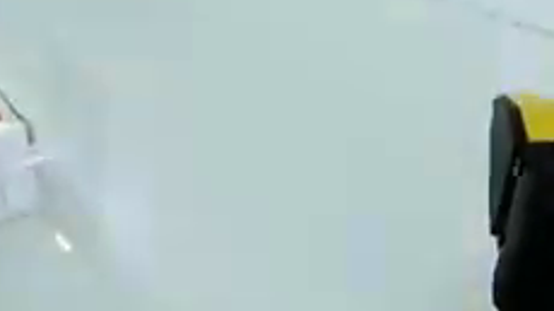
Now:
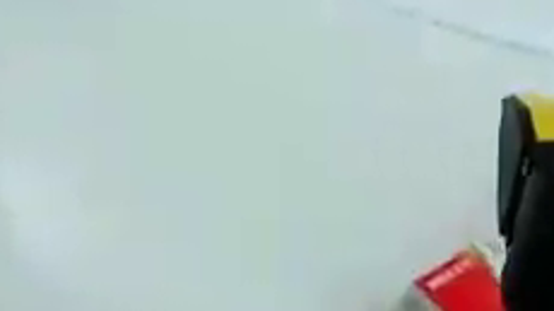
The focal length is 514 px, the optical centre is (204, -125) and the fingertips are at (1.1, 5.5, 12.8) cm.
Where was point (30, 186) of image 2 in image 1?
[119, 201]
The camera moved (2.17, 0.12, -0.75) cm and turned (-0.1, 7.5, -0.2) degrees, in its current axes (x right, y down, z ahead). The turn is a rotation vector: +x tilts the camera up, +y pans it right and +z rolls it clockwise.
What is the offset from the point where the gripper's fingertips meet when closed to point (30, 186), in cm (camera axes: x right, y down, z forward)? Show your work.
In image 1: (119, 201)
Lens distortion: too large to triangulate
Estimated depth ≈ 19.9 cm
Right of the camera ≈ -8.2 cm
Down from the camera ≈ 14.6 cm
Offset = (right, down, depth) - fingertips = (-8.2, 14.6, 19.9) - (1.1, 5.5, 12.8) = (-9.3, 9.1, 7.1) cm
Between the fingers? no
